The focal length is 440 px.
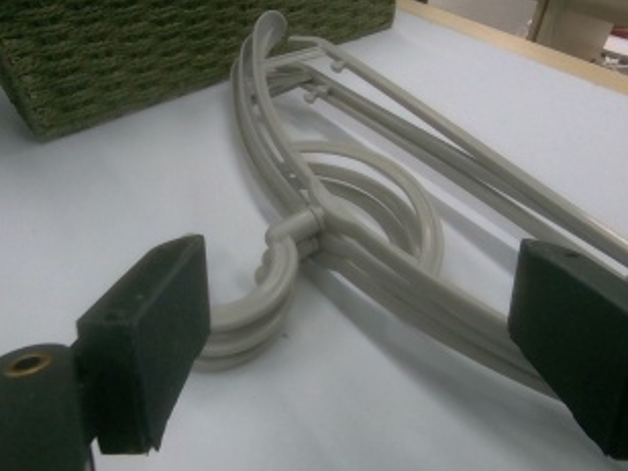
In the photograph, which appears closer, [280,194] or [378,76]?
[280,194]

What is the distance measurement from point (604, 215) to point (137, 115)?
0.344 metres

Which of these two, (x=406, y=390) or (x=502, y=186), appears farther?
(x=502, y=186)

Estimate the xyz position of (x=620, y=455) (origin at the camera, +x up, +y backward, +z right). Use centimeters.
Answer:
(-3.6, -7.2, 5.1)

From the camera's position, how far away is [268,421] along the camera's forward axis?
0.607ft

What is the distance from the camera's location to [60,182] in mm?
296

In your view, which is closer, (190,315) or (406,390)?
(190,315)

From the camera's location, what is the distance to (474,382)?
196 millimetres

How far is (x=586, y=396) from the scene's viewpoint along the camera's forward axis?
78 mm

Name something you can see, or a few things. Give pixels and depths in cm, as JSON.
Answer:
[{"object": "basket", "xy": [164, 39], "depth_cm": 34.5}, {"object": "hooks", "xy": [264, 286], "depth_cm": 20.1}]

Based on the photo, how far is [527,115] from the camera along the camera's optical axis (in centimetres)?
35.9

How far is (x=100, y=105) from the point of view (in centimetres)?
33.8

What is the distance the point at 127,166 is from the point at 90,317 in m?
0.266

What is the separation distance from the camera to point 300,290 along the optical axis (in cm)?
23.3

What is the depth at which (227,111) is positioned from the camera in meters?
0.362

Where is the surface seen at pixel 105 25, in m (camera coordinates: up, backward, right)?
(0.149, -0.312, -0.148)

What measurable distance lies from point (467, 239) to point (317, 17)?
11.21 inches

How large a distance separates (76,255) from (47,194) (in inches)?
2.59
